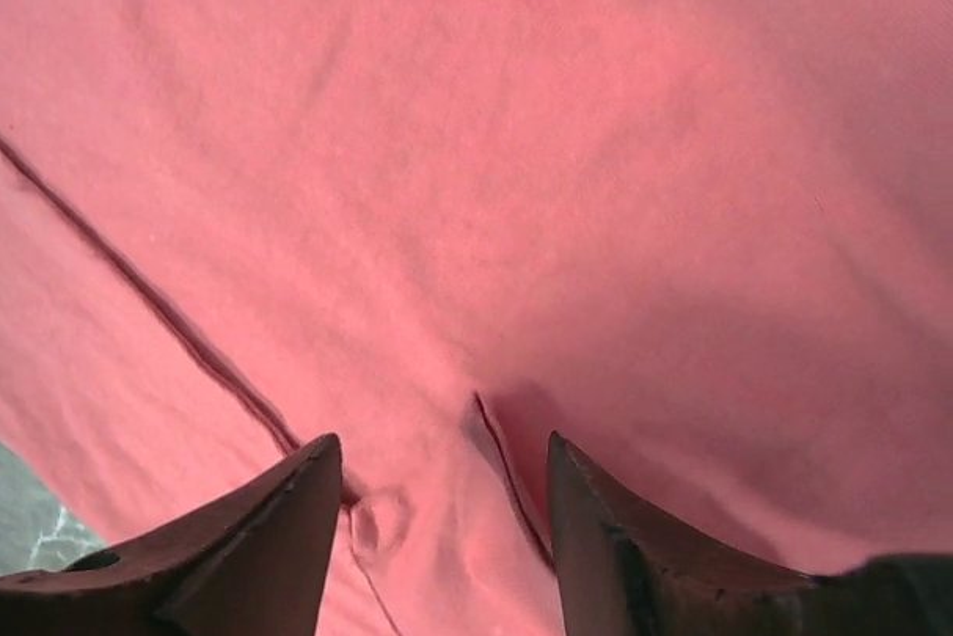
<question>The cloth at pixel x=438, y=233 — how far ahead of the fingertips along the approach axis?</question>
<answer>5.8 cm more.</answer>
